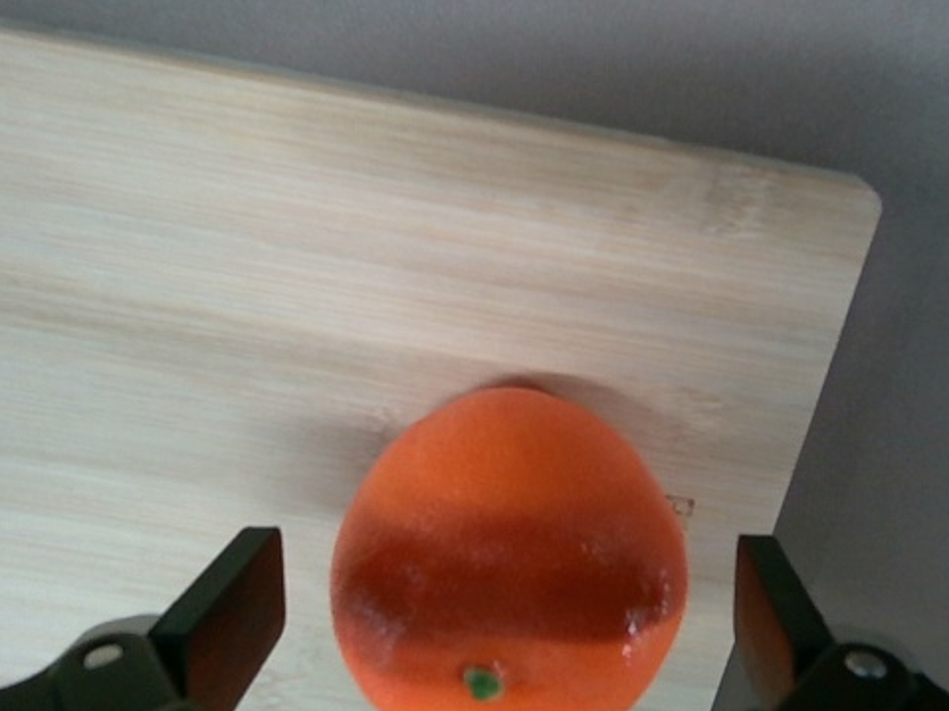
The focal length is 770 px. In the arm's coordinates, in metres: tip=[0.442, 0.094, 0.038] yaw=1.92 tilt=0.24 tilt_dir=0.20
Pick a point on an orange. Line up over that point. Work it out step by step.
Orange: at (510, 575)
Spot straight below the gripper: (510, 576)
Gap right in the image ≈ 0.001 m
Gap up in the image ≈ 0.015 m
Image right, in the arm's axes = (cos(yaw), sin(yaw)) = (cos(1.92), sin(1.92)) = (-0.342, 0.940)
Image up, in the arm's axes = (-sin(yaw), cos(yaw)) = (-0.940, -0.342)
Move = gap right * image right + gap up * image up = 0.001 * (-0.342, 0.940) + 0.015 * (-0.940, -0.342) = (-0.014, -0.004) m
Goal = tip + move = (0.442, 0.094) + (-0.014, -0.004) = (0.428, 0.090) m
Length of the move = sqrt((-0.014)^2 + (-0.004)^2) = 0.015 m
Lined up before moving (within 0.02 m)? 0.015 < 0.02, so yes
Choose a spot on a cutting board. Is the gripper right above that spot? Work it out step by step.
Cutting board: at (207, 276)
Spot straight below the gripper: (510, 576)
Gap right in the image ≈ -0.071 m
Gap up in the image ≈ 0.058 m
Image right, in the arm's axes = (cos(yaw), sin(yaw)) = (cos(1.92), sin(1.92)) = (-0.342, 0.940)
Image up, in the arm's axes = (-sin(yaw), cos(yaw)) = (-0.940, -0.342)
Move = gap right * image right + gap up * image up = -0.071 * (-0.342, 0.940) + 0.058 * (-0.940, -0.342) = (-0.030, -0.087) m
Goal = tip + move = (0.442, 0.094) + (-0.030, -0.087) = (0.412, 0.007) m
Length of the move = sqrt((-0.030)^2 + (-0.087)^2) = 0.092 m
Lined up (within 0.02 m)? 0.092 >= 0.02, so no
